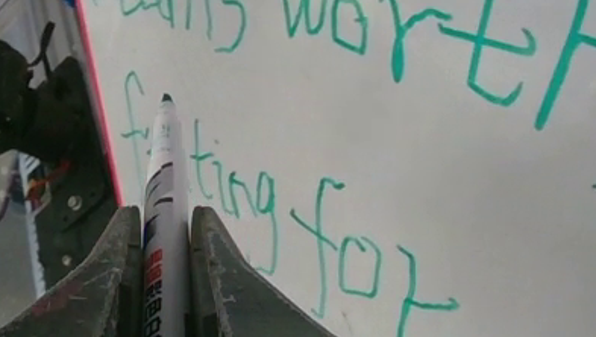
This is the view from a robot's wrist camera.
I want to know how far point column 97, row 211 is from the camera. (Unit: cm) 58.2 centimetres.
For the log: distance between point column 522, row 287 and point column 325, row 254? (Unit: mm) 105 millimetres or so.
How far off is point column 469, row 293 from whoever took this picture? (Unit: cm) Maybe 26.7 centimetres.
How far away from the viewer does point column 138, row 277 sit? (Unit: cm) Somewhere near 9.5 centimetres.
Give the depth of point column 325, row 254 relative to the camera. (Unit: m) 0.328 metres, roughly.
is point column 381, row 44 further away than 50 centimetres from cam no
